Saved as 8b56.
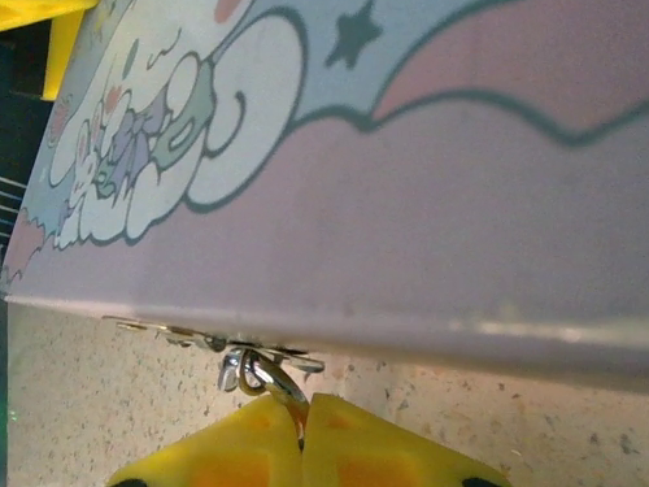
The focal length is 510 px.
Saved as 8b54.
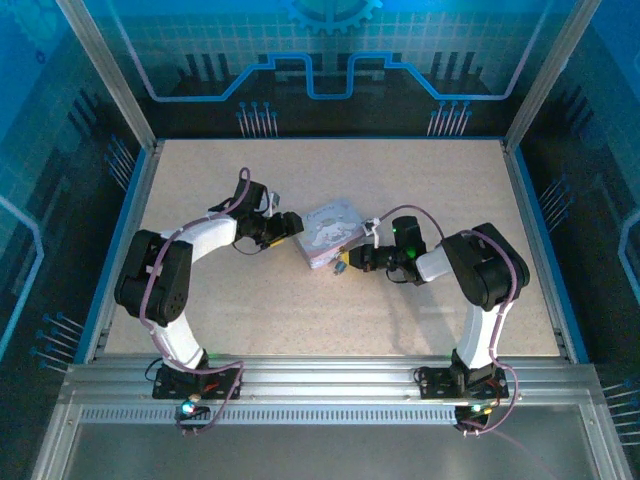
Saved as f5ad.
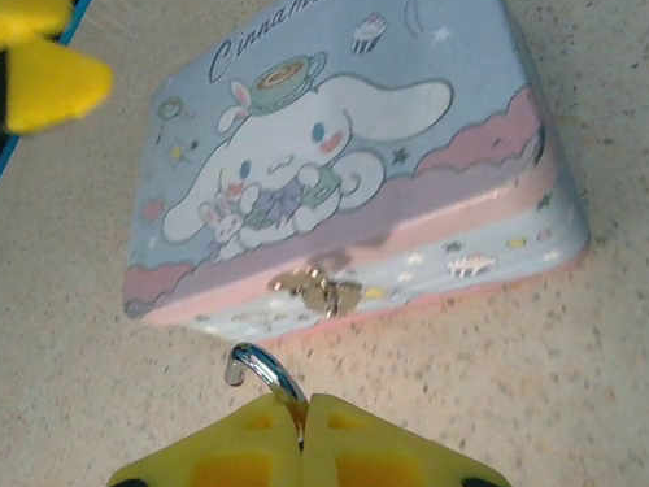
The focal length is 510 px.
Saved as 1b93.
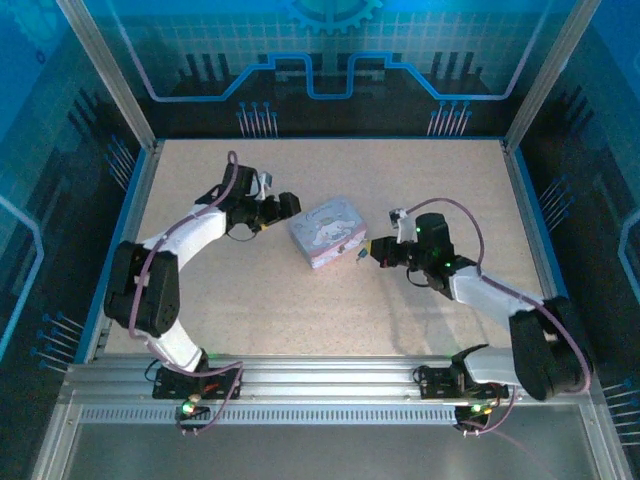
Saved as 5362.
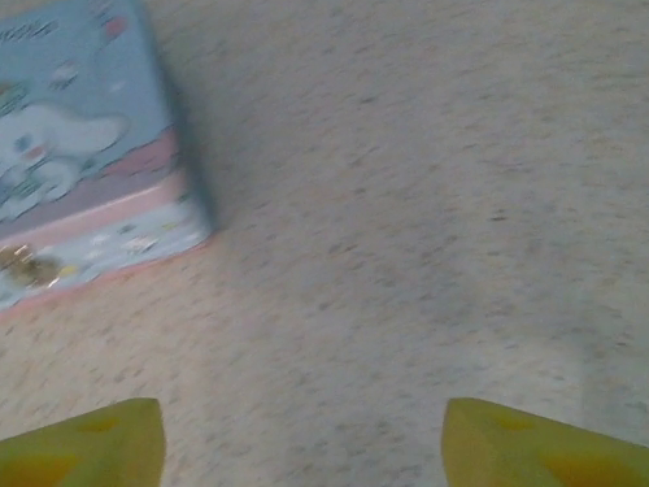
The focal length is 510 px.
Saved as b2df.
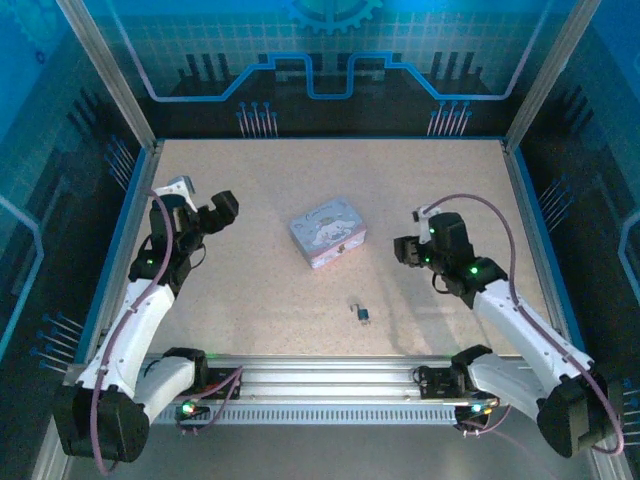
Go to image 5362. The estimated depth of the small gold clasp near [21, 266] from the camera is 22.4cm.
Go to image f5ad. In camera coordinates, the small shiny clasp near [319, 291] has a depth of 18.2cm.
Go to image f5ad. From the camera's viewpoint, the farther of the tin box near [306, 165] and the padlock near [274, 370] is the tin box.
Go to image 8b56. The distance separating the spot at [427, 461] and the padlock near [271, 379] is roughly 3.5cm.
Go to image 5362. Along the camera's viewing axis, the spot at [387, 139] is 29.4cm out.
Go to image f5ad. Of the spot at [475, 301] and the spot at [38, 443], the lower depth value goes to the spot at [475, 301].
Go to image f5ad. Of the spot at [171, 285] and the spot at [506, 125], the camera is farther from the spot at [171, 285].
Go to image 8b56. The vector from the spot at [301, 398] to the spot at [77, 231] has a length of 5.0cm.
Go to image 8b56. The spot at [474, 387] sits 10.5cm from the camera.
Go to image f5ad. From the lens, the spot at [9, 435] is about 37.3cm away.
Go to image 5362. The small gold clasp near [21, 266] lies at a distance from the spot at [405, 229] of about 18.9cm.
